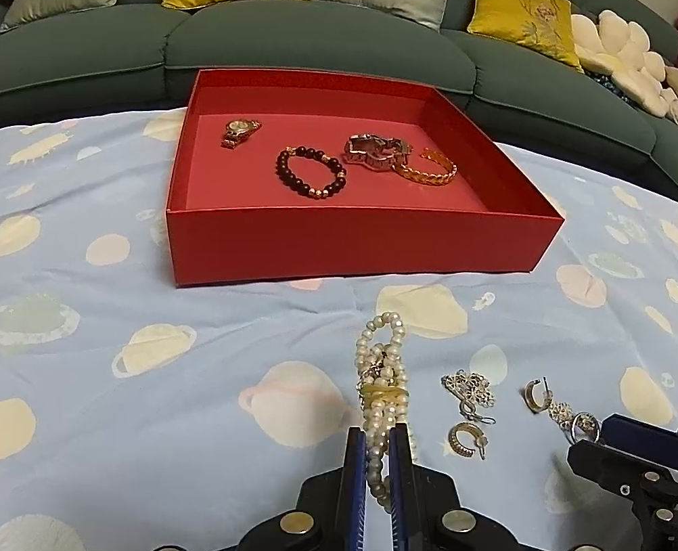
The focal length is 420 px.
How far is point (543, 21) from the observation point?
108.8 centimetres

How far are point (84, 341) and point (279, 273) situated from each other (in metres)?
0.111

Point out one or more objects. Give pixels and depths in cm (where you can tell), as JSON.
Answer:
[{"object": "small hoop earring", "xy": [466, 440]}, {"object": "dark bead bracelet", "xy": [310, 172]}, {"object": "planet-print cloth", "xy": [74, 369], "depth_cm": 17.0}, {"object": "red tray", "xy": [351, 241], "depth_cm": 22.2}, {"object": "pearl bracelet", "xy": [384, 397]}, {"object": "gold watch", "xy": [239, 132], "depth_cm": 33.1}]

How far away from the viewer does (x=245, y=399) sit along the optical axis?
0.177m

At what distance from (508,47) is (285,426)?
1254 millimetres

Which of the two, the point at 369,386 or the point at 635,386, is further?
the point at 635,386

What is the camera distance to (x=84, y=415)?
0.155 metres

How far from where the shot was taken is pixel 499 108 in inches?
36.04

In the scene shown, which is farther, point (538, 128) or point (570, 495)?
point (538, 128)

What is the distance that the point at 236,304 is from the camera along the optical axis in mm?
215

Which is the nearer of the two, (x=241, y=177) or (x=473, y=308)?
(x=473, y=308)

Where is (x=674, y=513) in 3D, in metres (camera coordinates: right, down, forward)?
(0.117, 0.079, 0.093)

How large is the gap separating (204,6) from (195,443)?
114.7 cm

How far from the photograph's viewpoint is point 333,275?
238 millimetres

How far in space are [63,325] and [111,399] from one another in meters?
0.057

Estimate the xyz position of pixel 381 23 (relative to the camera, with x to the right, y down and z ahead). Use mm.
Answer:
(89, -641, 919)

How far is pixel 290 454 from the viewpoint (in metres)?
0.161

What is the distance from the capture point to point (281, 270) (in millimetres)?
226
